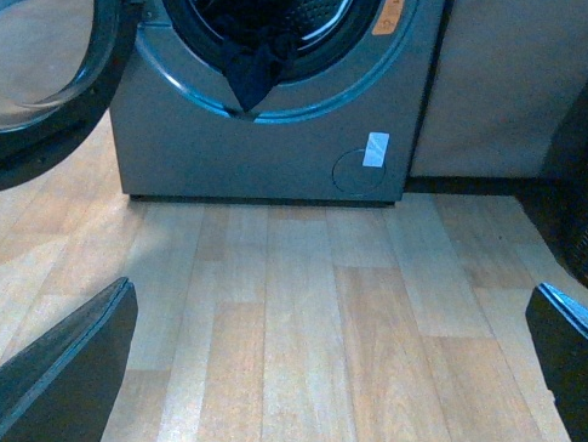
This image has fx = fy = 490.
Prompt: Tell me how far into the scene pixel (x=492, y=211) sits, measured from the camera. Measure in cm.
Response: 118

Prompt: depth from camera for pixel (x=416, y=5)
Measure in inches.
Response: 34

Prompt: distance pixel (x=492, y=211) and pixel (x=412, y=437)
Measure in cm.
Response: 67

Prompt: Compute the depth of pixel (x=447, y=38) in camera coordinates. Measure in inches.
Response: 37

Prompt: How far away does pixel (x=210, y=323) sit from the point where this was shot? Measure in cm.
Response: 84

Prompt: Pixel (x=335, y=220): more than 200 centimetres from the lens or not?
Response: no

